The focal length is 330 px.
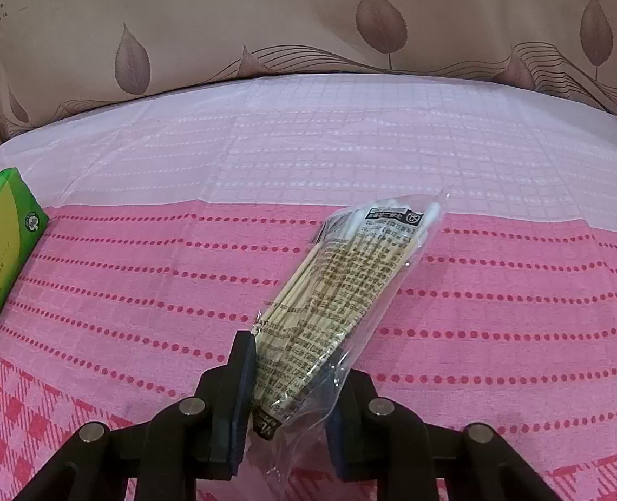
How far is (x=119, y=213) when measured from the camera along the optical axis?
0.205 m

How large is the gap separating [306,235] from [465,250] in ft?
0.268

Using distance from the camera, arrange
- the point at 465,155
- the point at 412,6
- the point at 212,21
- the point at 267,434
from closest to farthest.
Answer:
the point at 267,434, the point at 465,155, the point at 412,6, the point at 212,21

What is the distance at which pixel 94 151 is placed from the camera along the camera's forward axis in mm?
282

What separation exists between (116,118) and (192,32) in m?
0.134

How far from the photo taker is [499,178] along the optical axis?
19.1 cm

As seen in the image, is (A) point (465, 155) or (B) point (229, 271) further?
(A) point (465, 155)

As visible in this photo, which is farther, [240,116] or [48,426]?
[240,116]

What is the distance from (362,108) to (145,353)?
23.8 cm

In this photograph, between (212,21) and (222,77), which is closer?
(212,21)

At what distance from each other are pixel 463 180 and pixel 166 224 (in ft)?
0.602

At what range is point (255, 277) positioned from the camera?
158 mm

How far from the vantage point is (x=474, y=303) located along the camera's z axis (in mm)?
136

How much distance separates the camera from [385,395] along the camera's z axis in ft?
0.378

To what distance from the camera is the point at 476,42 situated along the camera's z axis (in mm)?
257

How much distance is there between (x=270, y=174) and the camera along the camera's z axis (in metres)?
0.211

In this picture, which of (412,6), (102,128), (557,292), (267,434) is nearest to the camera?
(267,434)

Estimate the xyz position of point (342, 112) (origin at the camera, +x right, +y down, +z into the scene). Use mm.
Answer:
(29, -112, 258)

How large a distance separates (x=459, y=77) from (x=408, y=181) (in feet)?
0.655

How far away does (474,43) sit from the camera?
25.8 centimetres

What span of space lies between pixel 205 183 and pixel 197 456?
0.181 metres

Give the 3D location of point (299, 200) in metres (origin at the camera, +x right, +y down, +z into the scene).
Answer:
(-0.005, -0.029, 0.191)

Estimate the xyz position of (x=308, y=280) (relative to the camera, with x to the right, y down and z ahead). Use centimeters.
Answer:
(0.0, 1.1, 12.3)
